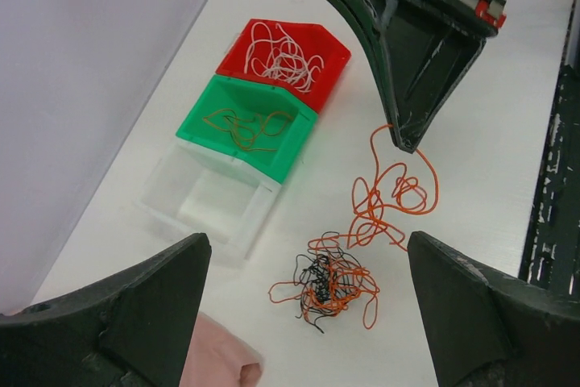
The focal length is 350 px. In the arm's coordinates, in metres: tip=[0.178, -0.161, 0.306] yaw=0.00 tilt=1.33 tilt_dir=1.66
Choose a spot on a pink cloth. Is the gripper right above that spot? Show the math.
Pink cloth: at (222, 363)
Going straight down, the gripper lands at: (398, 311)
Error right in the image: about -0.216 m
Error up in the image: about -0.055 m
Image right, in the arm's axes = (cos(yaw), sin(yaw)) = (cos(0.00), sin(0.00)) = (1.000, 0.000)
Image up, in the arm's axes = (-sin(yaw), cos(yaw)) = (0.000, 1.000)
Move = error right * image right + error up * image up = -0.216 * (1.000, 0.000) + (-0.055) * (0.000, 1.000) = (-0.216, -0.055) m
Goal = tip + move = (0.178, -0.161) + (-0.216, -0.055) = (-0.038, -0.216) m
Distance to move = sqrt((-0.216)^2 + (-0.055)^2) = 0.223 m
Lined up (within 0.02 m)? 0.223 >= 0.02, so no
